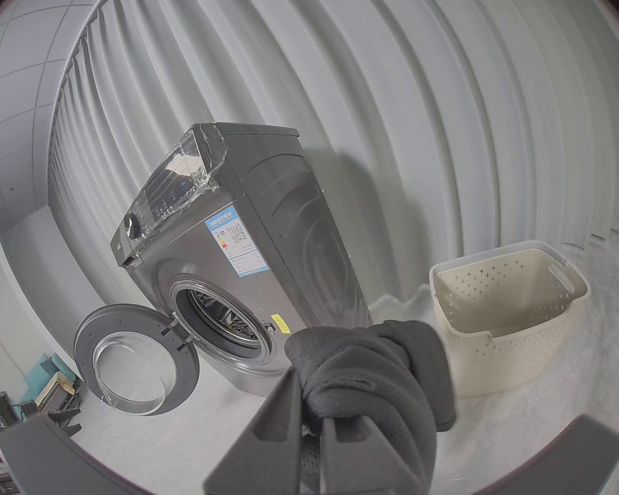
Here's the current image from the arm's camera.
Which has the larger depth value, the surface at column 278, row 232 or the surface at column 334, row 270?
the surface at column 334, row 270
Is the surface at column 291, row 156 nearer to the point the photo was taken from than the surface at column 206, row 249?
no
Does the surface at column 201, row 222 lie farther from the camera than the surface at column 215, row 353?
no
